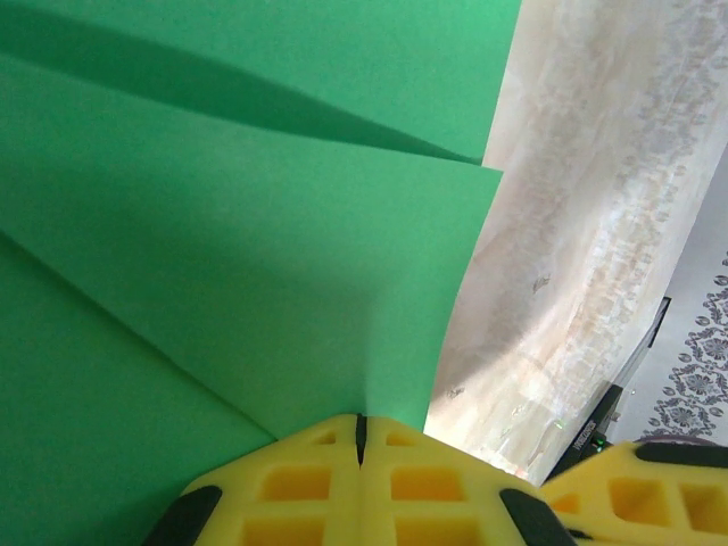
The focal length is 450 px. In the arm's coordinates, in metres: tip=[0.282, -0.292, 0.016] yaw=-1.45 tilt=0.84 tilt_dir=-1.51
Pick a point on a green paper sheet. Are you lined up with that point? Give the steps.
Green paper sheet: pixel (395, 74)
Going straight down, the gripper lands at: (350, 432)
Offset right in the picture ~ 0.008 m
Offset up in the picture ~ 0.069 m
Picture right, in the arm's axes = (cos(yaw), sin(yaw)) = (cos(-1.45), sin(-1.45)) = (0.121, -0.993)
Picture up, in the arm's axes = (-sin(yaw), cos(yaw)) = (0.993, 0.121)
Move = offset right * picture right + offset up * picture up = 0.008 * (0.121, -0.993) + 0.069 * (0.993, 0.121) = (0.069, 0.000) m
New position = tip + move = (0.282, -0.292) + (0.069, 0.000) = (0.351, -0.292) m
Length of the move = sqrt(0.069**2 + 0.000**2) = 0.069 m
Lined up (within 0.02 m)? 0.069 >= 0.02, so no
